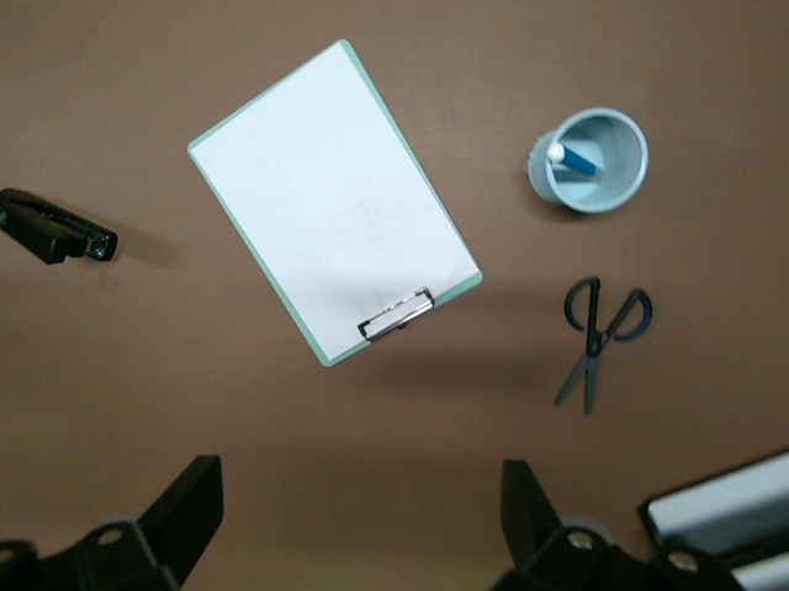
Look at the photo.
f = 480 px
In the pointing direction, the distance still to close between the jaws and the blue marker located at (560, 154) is 26 cm.
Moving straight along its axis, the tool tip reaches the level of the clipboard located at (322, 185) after 40 cm.
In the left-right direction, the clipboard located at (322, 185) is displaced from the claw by 7 cm left.
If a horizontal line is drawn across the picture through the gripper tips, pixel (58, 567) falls below it.
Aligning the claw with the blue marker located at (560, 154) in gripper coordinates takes 15 cm right and 15 cm up.
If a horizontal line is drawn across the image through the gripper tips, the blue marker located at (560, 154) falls above it.
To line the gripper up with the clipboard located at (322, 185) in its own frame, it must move 14 cm up.
